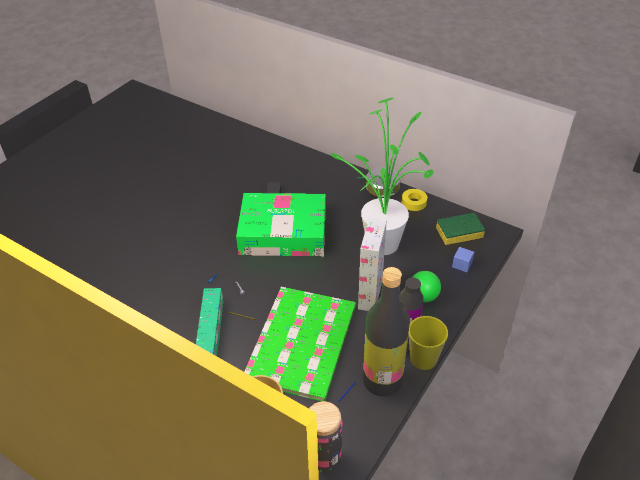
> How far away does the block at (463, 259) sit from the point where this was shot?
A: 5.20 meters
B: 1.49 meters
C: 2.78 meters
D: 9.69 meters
B
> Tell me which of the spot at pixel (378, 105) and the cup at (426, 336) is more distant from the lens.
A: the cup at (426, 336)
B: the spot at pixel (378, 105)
B
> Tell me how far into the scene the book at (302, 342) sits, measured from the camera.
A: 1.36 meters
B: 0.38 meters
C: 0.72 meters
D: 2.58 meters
A
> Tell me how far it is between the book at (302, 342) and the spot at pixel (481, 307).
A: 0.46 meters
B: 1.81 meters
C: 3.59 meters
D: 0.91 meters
D
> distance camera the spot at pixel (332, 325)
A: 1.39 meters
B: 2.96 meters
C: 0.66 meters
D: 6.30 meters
A
